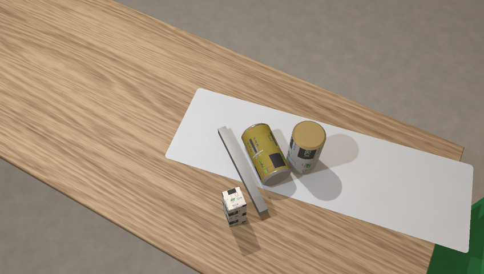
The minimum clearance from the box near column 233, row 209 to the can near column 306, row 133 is 13.4cm.
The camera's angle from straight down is 29°.
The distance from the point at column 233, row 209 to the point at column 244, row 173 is 13.4cm.
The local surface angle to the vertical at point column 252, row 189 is 89°.
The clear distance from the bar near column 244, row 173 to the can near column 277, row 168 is 1.3cm.
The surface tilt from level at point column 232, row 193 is 0°.
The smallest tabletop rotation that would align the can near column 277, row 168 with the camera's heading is 22°.
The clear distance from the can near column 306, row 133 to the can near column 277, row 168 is 0.7cm.
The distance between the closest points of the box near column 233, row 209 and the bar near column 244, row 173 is 2.7cm.
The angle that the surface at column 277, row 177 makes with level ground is 90°.
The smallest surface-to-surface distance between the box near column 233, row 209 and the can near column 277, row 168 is 5.8cm.
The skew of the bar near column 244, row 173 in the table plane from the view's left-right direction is 65°.
